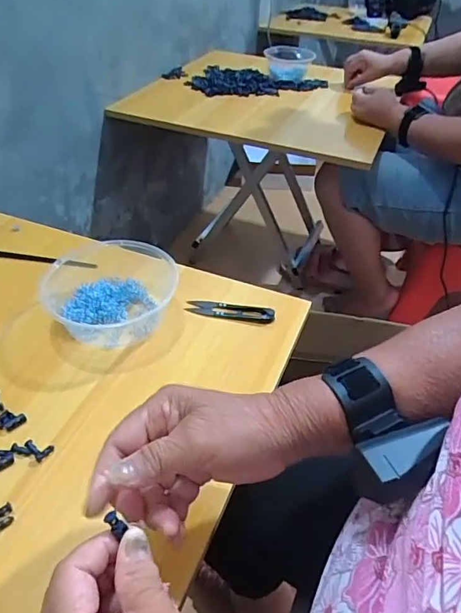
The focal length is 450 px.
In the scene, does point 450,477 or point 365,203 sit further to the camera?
point 365,203

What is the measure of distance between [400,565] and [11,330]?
434 millimetres

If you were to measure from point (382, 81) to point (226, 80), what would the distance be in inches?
16.37

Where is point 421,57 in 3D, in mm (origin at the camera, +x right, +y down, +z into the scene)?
(475, -618, 1134)

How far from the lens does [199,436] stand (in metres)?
0.272

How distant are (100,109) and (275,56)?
19.32 inches

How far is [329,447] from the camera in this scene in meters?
0.304

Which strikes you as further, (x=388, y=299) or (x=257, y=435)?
(x=388, y=299)

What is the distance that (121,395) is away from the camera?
1.458 ft

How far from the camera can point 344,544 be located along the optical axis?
1.043 feet

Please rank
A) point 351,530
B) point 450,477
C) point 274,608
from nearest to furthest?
point 450,477
point 351,530
point 274,608

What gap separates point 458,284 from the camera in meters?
1.055

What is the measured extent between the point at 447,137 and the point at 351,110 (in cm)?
24.0

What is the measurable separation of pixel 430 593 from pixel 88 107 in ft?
3.236

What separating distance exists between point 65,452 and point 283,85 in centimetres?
107.2

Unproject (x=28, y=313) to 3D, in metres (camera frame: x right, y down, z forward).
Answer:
(-0.229, 0.008, 0.511)

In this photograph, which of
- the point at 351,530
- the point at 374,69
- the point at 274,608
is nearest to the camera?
the point at 351,530

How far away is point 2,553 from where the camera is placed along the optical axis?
0.330 metres

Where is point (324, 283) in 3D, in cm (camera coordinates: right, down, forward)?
(28.2, -6.9, 135.2)

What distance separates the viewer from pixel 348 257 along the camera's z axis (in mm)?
1305

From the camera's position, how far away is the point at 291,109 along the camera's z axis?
1.045m

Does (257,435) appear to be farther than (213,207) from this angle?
No

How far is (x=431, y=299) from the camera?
1096mm
